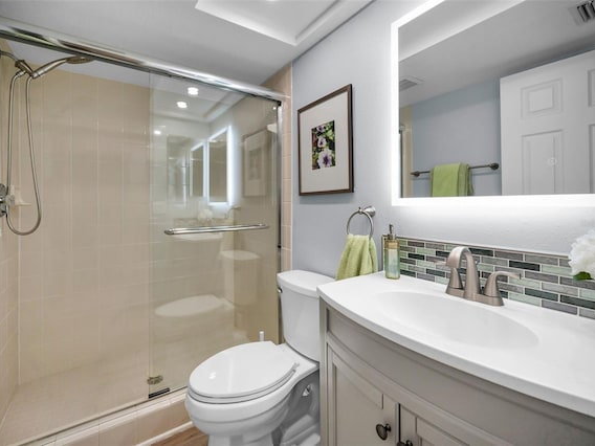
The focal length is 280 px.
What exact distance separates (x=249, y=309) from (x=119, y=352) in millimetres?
1078

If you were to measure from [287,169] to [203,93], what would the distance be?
713mm

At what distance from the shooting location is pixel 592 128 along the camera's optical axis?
0.82 meters

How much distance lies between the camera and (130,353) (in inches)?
80.7

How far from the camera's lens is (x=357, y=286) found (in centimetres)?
107

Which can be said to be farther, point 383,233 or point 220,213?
point 220,213

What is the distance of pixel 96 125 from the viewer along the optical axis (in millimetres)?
1944

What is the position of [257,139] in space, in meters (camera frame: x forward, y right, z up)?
(1.90, -0.29, 0.58)

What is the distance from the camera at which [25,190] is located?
5.72 ft

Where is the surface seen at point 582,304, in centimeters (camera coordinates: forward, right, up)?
(81, 79, -22)

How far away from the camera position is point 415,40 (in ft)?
3.92

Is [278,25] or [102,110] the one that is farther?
[102,110]

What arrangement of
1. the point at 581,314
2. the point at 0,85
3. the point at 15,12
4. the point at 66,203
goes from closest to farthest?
the point at 581,314, the point at 15,12, the point at 0,85, the point at 66,203

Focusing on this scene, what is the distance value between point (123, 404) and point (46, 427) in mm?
357

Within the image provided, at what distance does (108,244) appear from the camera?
6.61 ft

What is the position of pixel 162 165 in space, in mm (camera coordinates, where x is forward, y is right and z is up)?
(1624, -819, 346)

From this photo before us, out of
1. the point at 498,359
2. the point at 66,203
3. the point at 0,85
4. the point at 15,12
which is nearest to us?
the point at 498,359

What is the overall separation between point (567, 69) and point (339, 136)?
2.85 ft

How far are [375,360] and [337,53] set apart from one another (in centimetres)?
151

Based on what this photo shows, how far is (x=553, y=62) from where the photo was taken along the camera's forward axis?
861 millimetres

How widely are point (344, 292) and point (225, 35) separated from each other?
60.3 inches

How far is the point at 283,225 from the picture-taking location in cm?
198

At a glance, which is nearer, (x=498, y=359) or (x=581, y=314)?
(x=498, y=359)
